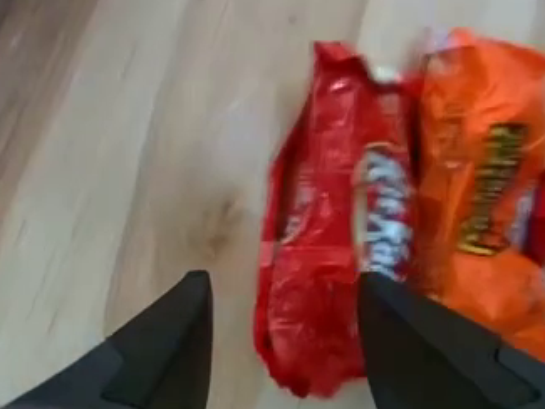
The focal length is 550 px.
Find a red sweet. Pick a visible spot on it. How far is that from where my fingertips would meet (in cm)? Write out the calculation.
Where the fingertips would meet: pixel (288, 294), depth ≈ 11.0 cm
Red sweet: pixel (332, 270), depth ≈ 11.3 cm
Ahead = object depth − fingertip depth = 11.3 − 11.0 = 0.3 cm
Right of the fingertips ≈ 1.0 cm
Down from the fingertips ≈ -0.4 cm
Straight-line distance = √(ahead² + right² + down²) = √(0.3² + 1.0² + (-0.4)²) = 1.1 cm
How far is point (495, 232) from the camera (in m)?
0.118
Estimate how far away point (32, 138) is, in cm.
12.6
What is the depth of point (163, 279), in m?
0.128
